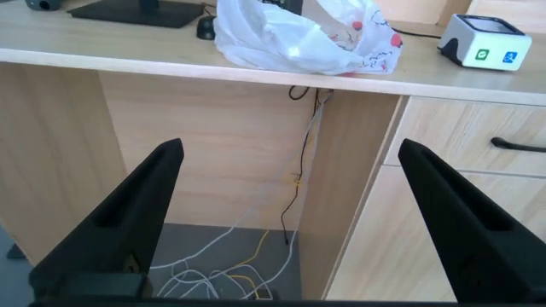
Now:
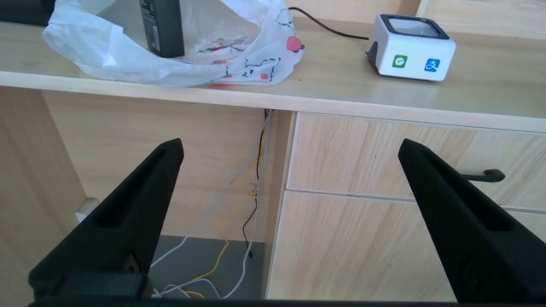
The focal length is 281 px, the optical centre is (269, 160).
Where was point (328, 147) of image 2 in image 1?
[428, 127]
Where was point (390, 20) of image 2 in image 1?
[468, 20]
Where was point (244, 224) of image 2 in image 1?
[282, 213]
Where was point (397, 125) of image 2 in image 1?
[489, 107]
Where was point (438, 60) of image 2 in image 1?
[515, 53]
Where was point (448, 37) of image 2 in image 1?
[523, 33]
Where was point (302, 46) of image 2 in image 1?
[401, 42]
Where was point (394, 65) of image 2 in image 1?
[477, 57]
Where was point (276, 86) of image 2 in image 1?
[390, 75]
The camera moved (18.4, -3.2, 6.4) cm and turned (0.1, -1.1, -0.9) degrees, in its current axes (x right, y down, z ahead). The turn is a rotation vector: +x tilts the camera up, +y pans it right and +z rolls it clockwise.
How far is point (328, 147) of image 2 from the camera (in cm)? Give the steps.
Match in image 1: (428, 127)
Lens distortion: small
With the camera's turn undone = (428, 127) rotated by (-0.1, 1.1, 0.9) degrees = (436, 130)
Shift in x = 436 - 328 = 108 px
Pixels from centre = 436 - 269 = 167 px
Depth = (focal length · move right - pixels from centre · move ahead) / shift = (281 · 18.4 - 167 · 6.4) / 108 = (5170.4 - 1068.8) / 108 = 4101.6 / 108 = 38.0 cm
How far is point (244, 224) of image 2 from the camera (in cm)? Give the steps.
Match in image 1: (282, 213)
Lens distortion: small
With the camera's turn undone = (282, 213) rotated by (-0.1, 1.1, 0.9) degrees = (287, 214)
Shift in x = 287 - 244 = 43 px
Pixels from centre = 287 - 269 = 18 px
Depth = (focal length · move right - pixels from centre · move ahead) / shift = (281 · 18.4 - 18 · 6.4) / 43 = (5170.4 - 115.2) / 43 = 5055.2 / 43 = 117.6 cm
